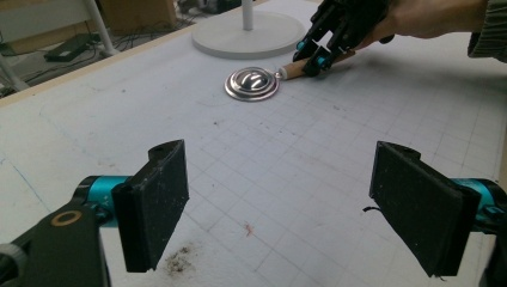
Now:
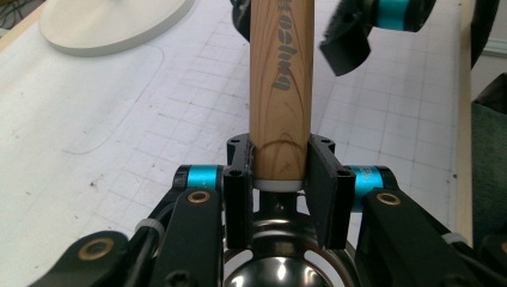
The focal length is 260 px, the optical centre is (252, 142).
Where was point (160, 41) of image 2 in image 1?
[274, 60]
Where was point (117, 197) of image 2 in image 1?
[233, 134]
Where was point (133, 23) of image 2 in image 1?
[258, 45]
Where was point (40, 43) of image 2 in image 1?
[188, 44]
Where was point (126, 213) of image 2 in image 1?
[238, 143]
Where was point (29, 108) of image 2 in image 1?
[175, 75]
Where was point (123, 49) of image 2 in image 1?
[247, 58]
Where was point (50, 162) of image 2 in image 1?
[187, 105]
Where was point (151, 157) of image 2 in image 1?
[260, 118]
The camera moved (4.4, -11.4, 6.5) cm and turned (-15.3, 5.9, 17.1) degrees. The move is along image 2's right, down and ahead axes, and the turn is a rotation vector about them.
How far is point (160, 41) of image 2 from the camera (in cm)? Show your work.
Match in image 1: (274, 60)
Lens distortion: small
With the camera's turn undone = (274, 60) rotated by (15.3, -5.9, -17.1) degrees = (209, -24)
Shift in y = -24 − 41 = -65 px
Pixels from centre = -24 − 142 = -166 px
Depth = (focal length × move down − pixels from centre × move ahead) / shift = (260 × (-11.4) − (-166) × 6.5) / (-65) = (-2964 − (-1079)) / (-65) = -1885 / (-65) = 29.0 cm
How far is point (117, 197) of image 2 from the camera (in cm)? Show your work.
Match in image 1: (233, 134)
Lens distortion: small
With the camera's turn undone = (233, 134) rotated by (15.3, -5.9, -17.1) degrees = (192, 73)
Shift in y = 73 − 197 = -124 px
Pixels from centre = 73 − 142 = -69 px
Depth = (focal length × move down − pixels from centre × move ahead) / shift = (260 × (-11.4) − (-69) × 6.5) / (-124) = (-2964 − (-448.5)) / (-124) = -2515.5 / (-124) = 20.3 cm
